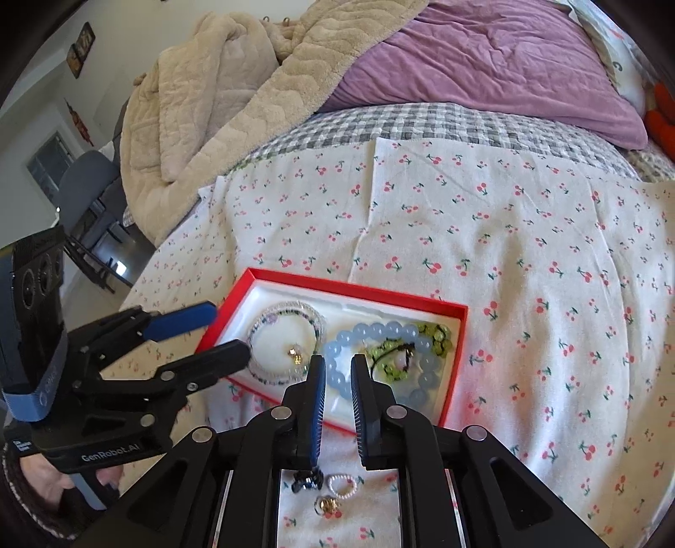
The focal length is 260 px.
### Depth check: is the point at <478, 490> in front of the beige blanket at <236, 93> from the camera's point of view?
yep

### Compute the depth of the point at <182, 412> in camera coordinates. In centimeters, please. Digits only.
21.5

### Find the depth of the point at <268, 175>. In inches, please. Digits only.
14.7

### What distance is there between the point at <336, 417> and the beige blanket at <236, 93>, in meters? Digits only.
0.827

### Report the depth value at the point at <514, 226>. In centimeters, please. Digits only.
20.3

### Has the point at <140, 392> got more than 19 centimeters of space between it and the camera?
nope

